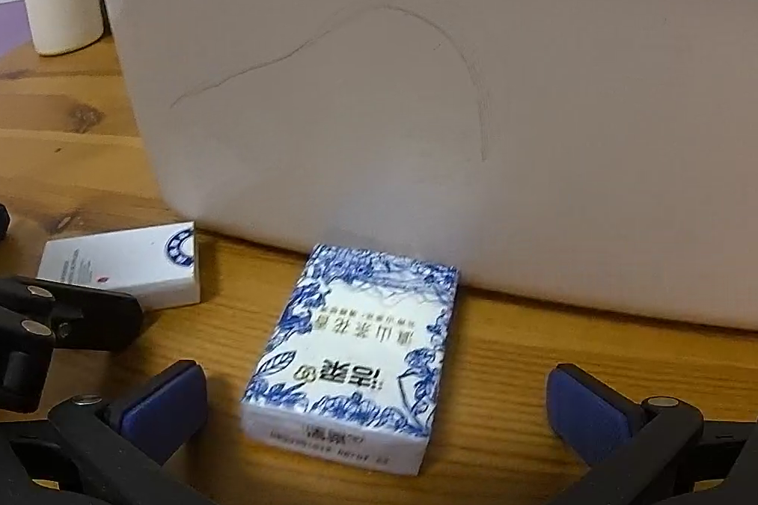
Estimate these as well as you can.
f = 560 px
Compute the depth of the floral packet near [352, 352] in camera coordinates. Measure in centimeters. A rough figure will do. About 14 cm.
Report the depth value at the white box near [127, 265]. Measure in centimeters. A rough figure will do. About 17 cm.
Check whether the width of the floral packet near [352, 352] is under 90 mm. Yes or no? Yes.
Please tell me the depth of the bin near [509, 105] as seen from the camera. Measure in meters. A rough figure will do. About 0.13 m.
